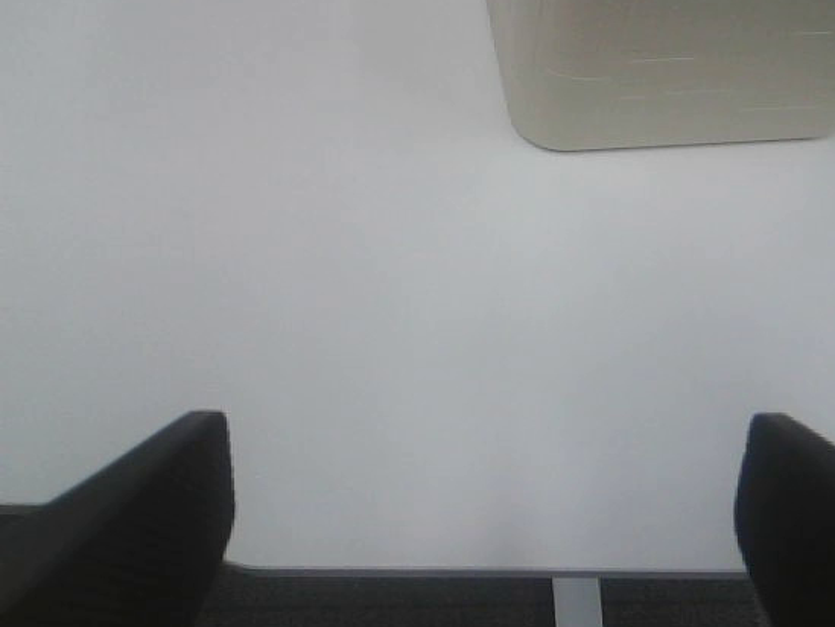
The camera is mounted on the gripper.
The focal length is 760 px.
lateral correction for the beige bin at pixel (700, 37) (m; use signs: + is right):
+0.109
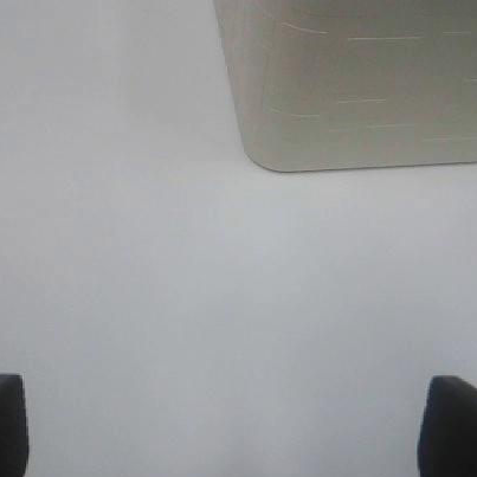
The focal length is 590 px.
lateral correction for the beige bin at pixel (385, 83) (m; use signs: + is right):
+0.105
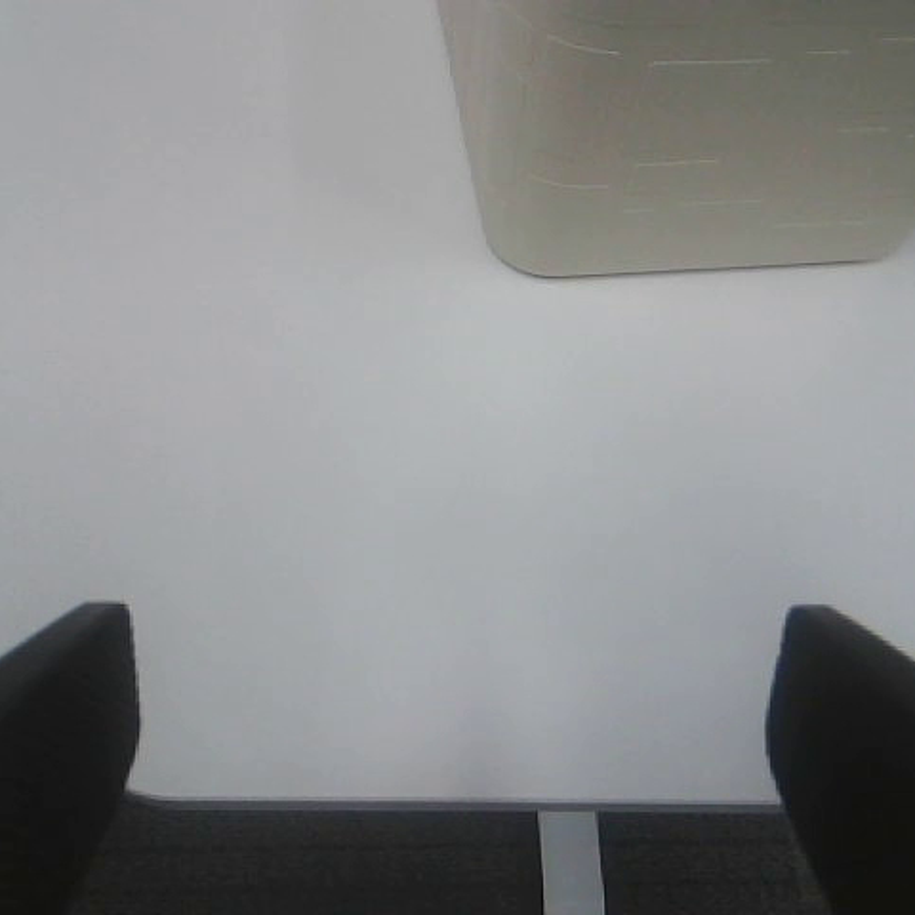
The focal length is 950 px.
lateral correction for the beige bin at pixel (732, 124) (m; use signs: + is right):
+0.111
